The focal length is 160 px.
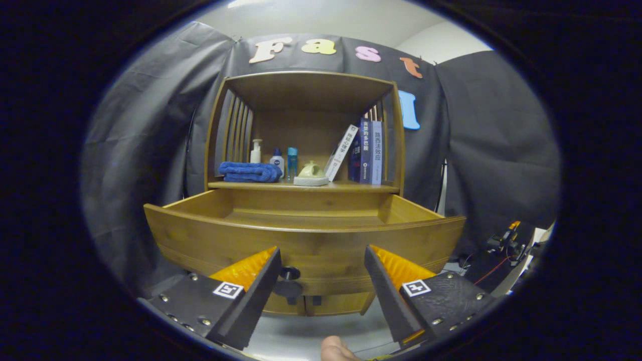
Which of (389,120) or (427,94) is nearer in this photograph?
(389,120)

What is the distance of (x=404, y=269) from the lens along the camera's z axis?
0.309 feet

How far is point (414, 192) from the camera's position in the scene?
0.89 m

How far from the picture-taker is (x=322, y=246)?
167 millimetres

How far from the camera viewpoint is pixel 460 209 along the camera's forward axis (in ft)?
2.83

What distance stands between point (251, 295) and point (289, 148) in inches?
24.66

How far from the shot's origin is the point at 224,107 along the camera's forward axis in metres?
0.58

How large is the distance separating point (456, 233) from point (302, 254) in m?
0.23

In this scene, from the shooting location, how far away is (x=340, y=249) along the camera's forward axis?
0.17 m

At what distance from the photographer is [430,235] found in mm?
174

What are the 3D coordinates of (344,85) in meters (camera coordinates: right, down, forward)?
(0.067, -0.380, 0.435)

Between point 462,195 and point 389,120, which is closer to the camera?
point 389,120

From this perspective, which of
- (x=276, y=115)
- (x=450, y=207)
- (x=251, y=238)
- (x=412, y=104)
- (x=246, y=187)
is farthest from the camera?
(x=450, y=207)

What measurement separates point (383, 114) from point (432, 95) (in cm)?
76.7

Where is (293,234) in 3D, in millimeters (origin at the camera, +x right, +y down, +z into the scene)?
(-32, 57, 162)

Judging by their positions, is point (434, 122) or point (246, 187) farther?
point (434, 122)

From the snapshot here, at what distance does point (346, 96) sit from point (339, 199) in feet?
1.41

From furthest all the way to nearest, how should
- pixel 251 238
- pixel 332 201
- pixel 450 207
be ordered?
1. pixel 450 207
2. pixel 332 201
3. pixel 251 238

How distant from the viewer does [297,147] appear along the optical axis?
2.362ft

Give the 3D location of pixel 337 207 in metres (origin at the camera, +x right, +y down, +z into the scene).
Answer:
(0.042, 0.072, 0.507)

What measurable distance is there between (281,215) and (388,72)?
112.1 cm

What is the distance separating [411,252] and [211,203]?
0.45 m

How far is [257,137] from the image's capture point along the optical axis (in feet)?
2.28
